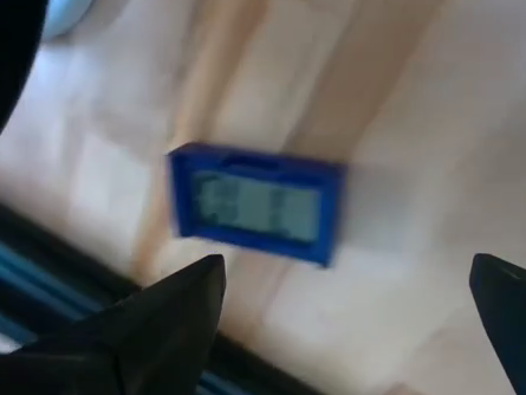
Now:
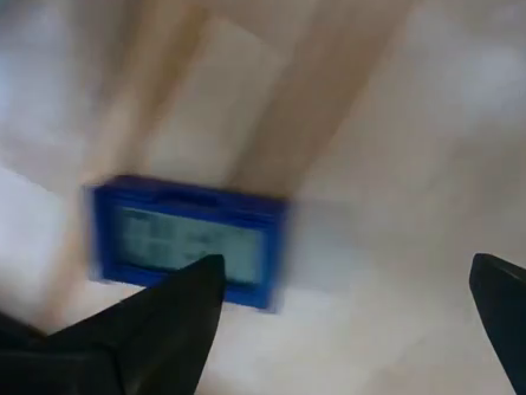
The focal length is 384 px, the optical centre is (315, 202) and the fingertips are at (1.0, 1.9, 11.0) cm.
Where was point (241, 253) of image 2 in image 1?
[300, 213]
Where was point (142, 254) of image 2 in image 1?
[214, 215]
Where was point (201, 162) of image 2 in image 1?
[263, 130]
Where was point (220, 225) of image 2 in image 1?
[281, 187]
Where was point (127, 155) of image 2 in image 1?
[199, 125]
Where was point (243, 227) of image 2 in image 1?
[302, 189]
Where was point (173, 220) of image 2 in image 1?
[240, 183]
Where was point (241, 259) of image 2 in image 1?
[300, 218]
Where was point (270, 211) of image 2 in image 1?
[326, 175]
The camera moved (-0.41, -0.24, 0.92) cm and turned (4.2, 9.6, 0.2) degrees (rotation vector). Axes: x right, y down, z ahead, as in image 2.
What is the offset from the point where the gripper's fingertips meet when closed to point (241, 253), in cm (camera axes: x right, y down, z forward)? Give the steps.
Same point in image 1: (300, 213)
Lens distortion: small
Without the rotation = (300, 213) rotated by (-4.2, -9.6, -0.2) degrees = (234, 242)
Shift in y = 242 - 253 = -11 px
Pixels from centre = 242 - 202 = 40 px
Depth = (focal length * move down - pixels from centre * move ahead) / shift = (384 * (-0.24) - 40 * 0.92) / (-11) = (-92.16 - 36.8) / (-11) = -128.96 / (-11) = 11.7 cm
Right of the camera = (x - centre x) * depth / focal length = (241 - 315) * 11.7 / 384 = -2.3 cm
Down from the camera = (y - centre y) * depth / focal length = (253 - 202) * 11.7 / 384 = 1.6 cm
Offset = (right, down, depth) - fingertips = (-2.3, 1.6, 11.7) - (1.0, 1.9, 11.0) = (-3.3, -0.3, 0.7) cm
Is that point where the fingertips would close? maybe
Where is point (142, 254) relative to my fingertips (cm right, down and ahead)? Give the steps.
Same point in image 1: (214, 215)
Lens distortion: small
Without the rotation = (214, 215) rotated by (-4.2, -9.6, -0.2) degrees = (141, 246)
Shift in y = 246 - 254 = -8 px, too small to triangulate
Estimated depth ≈ 12.4 cm
Right of the camera = (x - centre x) * depth / focal length = (142 - 315) * 12.4 / 384 = -5.6 cm
Down from the camera = (y - centre y) * depth / focal length = (254 - 202) * 12.4 / 384 = 1.7 cm
Offset = (right, down, depth) - fingertips = (-5.6, 1.7, 12.4) - (1.0, 1.9, 11.0) = (-6.6, -0.2, 1.4) cm
Is that point where the fingertips would close? no
